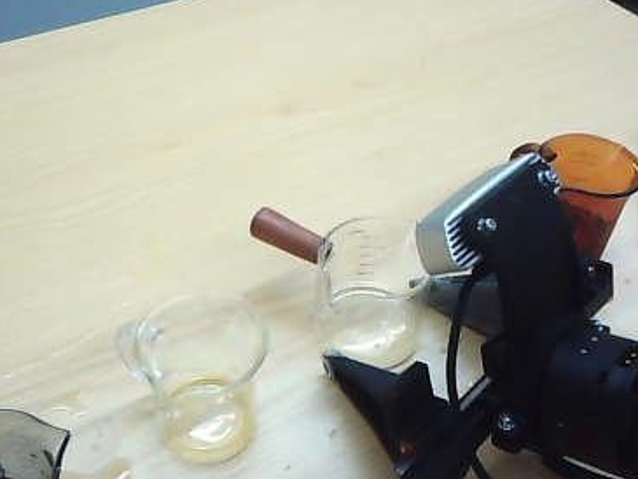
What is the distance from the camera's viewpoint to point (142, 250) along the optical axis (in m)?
0.48

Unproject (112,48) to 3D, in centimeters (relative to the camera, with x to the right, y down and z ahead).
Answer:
(-16.9, -15.7, 64.8)

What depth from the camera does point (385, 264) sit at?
48.1cm

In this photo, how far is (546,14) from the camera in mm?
720

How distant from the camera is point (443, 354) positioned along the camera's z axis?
43.3 centimetres

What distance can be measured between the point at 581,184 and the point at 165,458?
0.887ft

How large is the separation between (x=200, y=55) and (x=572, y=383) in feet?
1.41

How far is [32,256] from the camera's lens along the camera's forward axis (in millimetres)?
470

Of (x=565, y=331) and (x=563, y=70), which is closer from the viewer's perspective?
(x=565, y=331)

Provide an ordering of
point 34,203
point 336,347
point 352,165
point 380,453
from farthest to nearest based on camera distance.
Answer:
point 352,165
point 34,203
point 336,347
point 380,453

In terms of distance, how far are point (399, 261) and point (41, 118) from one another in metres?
0.28

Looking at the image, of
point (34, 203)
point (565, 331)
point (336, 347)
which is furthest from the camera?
point (34, 203)

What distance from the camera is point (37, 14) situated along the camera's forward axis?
1.80 m

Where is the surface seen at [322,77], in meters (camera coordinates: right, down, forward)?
(0.002, -0.127, 0.628)

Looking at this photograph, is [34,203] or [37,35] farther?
[37,35]

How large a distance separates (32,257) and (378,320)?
0.21 metres

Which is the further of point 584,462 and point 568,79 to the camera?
point 568,79

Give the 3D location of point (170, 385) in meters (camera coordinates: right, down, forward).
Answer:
(-0.077, 0.076, 0.406)

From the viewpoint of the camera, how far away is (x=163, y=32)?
668mm

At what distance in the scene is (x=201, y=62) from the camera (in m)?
0.64

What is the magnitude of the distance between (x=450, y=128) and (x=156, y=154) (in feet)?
0.70

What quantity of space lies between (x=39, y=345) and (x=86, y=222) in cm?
9.9

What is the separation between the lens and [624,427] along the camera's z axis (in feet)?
1.02
